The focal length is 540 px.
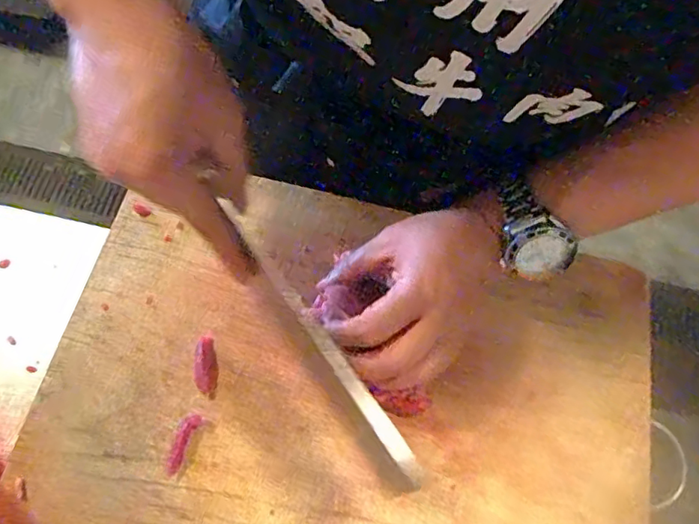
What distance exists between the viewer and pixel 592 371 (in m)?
0.377

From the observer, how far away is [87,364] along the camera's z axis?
361mm

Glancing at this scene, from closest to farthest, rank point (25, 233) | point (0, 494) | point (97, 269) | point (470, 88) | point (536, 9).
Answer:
point (536, 9) < point (470, 88) < point (0, 494) < point (97, 269) < point (25, 233)

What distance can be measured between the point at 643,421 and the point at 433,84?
0.258 meters

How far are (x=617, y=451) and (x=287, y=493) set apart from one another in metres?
0.210

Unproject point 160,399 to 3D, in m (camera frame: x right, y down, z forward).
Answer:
(-0.127, 0.092, 0.358)

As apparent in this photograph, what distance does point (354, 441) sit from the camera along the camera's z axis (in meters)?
0.356

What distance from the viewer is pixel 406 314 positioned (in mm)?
343

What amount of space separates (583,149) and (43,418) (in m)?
0.369

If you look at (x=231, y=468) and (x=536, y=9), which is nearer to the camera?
(x=536, y=9)

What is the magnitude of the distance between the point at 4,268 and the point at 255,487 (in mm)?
263

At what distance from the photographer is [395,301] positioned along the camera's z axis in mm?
338

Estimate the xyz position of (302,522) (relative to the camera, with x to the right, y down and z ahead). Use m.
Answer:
(-0.029, 0.160, 0.332)

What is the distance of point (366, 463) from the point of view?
1.146 ft

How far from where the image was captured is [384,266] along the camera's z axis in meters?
0.350

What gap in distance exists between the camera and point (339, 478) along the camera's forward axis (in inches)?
13.57

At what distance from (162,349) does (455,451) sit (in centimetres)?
20.9

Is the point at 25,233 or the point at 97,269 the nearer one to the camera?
the point at 97,269

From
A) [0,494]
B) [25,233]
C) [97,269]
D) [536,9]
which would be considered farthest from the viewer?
[25,233]

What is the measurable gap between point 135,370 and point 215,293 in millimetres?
75

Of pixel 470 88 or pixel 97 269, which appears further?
pixel 97 269

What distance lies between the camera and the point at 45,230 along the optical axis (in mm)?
426

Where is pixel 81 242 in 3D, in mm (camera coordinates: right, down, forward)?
(-217, -15, 427)
